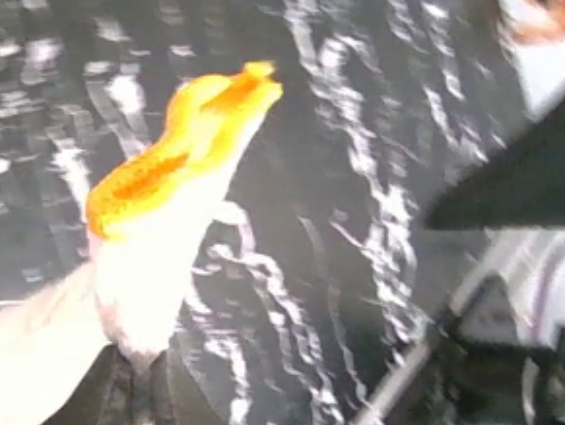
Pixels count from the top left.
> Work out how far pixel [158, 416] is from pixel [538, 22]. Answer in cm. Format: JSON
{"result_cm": 72.3}
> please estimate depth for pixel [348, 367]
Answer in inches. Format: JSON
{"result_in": 19.2}
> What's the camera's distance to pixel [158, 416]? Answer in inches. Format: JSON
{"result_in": 4.1}
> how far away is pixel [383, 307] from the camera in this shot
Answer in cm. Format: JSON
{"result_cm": 52.5}
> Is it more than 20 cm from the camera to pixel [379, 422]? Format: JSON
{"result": true}
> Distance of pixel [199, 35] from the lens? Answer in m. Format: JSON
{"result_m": 0.398}
